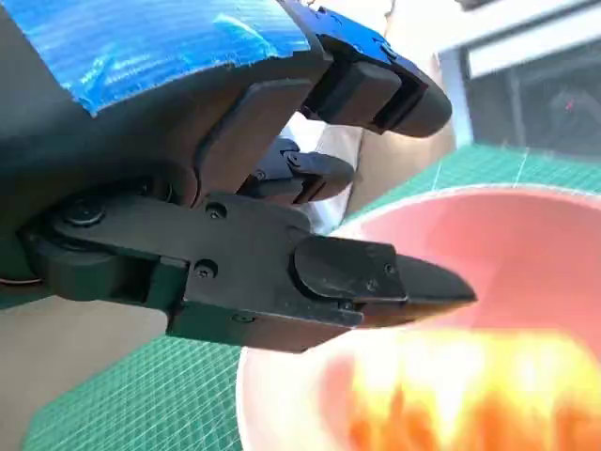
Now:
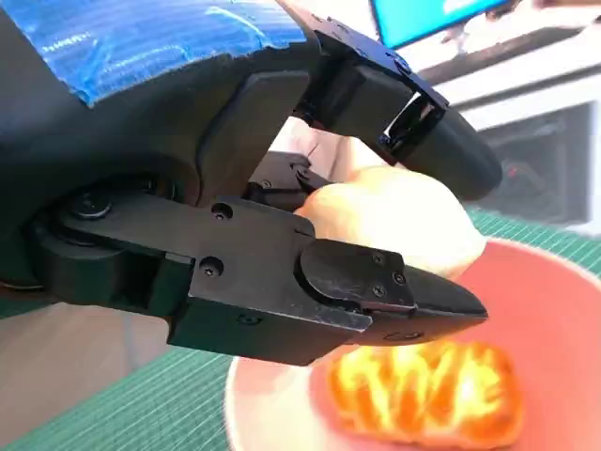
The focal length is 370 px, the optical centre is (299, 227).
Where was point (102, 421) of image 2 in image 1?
[135, 381]
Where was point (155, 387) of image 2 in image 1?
[183, 349]
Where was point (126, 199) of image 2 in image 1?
on the gripper
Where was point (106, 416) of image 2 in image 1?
[139, 377]
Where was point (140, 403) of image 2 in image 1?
[169, 365]
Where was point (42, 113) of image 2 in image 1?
on the gripper
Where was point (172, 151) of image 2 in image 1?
on the gripper
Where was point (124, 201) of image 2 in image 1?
on the gripper
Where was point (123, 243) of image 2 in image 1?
on the gripper
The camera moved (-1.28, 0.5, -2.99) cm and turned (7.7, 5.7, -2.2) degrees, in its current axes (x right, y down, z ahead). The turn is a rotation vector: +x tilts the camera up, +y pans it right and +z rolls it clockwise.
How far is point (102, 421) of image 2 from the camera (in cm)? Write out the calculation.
In image 1: (135, 381)
Lens distortion: small
Without the rotation = (135, 381) rotated by (-7.7, -5.7, 2.2) degrees = (67, 446)
Parallax in x = 67 - 102 = -35 px
Pixels from centre = 67 - 299 = -232 px
Depth = (focal length * move right - pixels from centre * move ahead) / parallax = (370 * (-1.28) - (-232) * (-2.99)) / (-35) = (-473.6 - 693.68) / (-35) = -1167.28 / (-35) = 33.4 cm
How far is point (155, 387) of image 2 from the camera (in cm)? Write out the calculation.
In image 1: (183, 349)
Lens distortion: small
Without the rotation = (183, 349) rotated by (-7.7, -5.7, 2.2) degrees = (127, 407)
Parallax in x = 127 - 155 = -28 px
Pixels from centre = 127 - 299 = -172 px
Depth = (focal length * move right - pixels from centre * move ahead) / parallax = (370 * (-1.28) - (-172) * (-2.99)) / (-28) = (-473.6 - 514.28) / (-28) = -987.88 / (-28) = 35.3 cm
